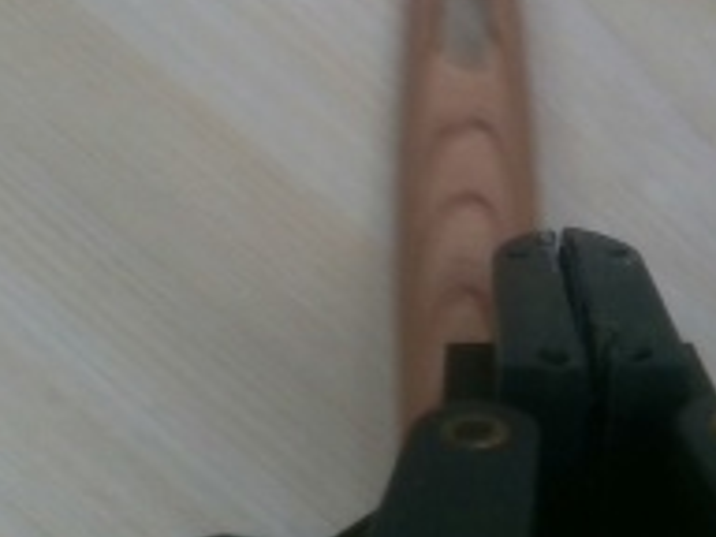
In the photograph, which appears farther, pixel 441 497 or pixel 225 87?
pixel 225 87

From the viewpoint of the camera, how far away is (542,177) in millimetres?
142

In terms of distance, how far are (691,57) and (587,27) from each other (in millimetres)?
20

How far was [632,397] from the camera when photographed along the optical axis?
76 millimetres

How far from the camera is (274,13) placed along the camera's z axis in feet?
0.491

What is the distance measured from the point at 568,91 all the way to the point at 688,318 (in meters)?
0.046

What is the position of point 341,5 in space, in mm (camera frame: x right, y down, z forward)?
(-3, -48, 148)

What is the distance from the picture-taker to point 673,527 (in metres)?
0.071

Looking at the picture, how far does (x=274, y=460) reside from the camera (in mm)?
150

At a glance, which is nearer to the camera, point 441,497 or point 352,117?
point 441,497

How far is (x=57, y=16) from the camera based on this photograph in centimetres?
15.6

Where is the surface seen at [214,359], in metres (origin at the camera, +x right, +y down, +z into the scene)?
(-0.025, 0.016, 0.151)

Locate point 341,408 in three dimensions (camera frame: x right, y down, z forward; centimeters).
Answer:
(-0.2, 2.5, 14.8)

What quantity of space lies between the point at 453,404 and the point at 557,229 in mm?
73

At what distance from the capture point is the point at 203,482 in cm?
15.2

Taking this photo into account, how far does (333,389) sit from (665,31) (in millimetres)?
88

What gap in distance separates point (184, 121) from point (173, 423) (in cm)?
5.5

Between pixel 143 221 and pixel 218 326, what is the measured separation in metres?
0.023

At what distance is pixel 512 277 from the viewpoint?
0.313 ft

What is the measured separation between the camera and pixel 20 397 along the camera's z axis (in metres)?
0.157

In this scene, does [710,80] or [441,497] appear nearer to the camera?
[441,497]
